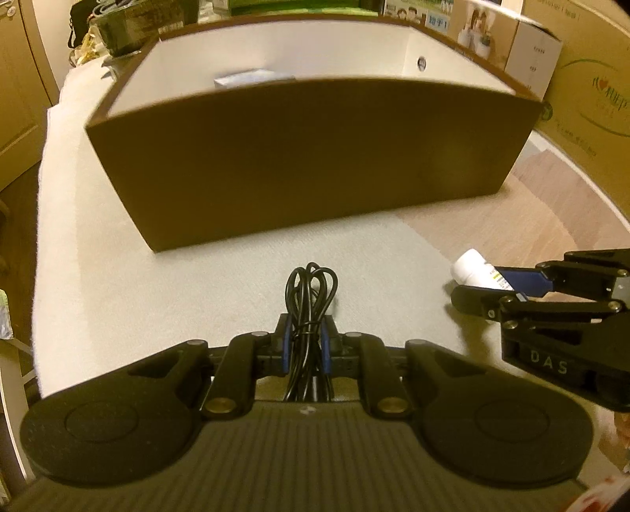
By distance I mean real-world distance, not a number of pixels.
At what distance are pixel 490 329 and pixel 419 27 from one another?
1.240 feet

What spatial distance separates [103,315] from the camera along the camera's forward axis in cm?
17.9

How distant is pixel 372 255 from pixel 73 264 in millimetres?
260

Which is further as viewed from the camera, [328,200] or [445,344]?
[328,200]

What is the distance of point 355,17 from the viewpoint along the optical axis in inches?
11.46

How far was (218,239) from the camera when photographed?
0.714ft

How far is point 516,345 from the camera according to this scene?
0.113m

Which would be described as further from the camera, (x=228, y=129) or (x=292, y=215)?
(x=292, y=215)

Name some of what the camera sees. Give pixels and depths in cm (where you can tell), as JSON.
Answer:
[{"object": "large brown cardboard box", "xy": [307, 158], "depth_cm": 17.5}, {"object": "bottle", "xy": [471, 266], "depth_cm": 17.3}, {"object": "coiled black cable", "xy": [310, 288]}]

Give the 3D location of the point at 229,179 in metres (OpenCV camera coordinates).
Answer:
(-0.048, -0.044, 0.173)

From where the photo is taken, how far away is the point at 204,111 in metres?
0.131

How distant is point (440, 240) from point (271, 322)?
0.149 m

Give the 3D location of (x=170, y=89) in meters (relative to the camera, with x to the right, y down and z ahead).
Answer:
(-0.177, -0.208, 0.310)

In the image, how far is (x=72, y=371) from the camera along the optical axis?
0.151 m

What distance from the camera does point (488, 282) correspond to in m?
0.162

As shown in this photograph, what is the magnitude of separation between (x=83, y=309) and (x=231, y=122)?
18.4cm

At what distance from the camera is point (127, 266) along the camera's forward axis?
0.204m

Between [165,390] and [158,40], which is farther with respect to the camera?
[158,40]
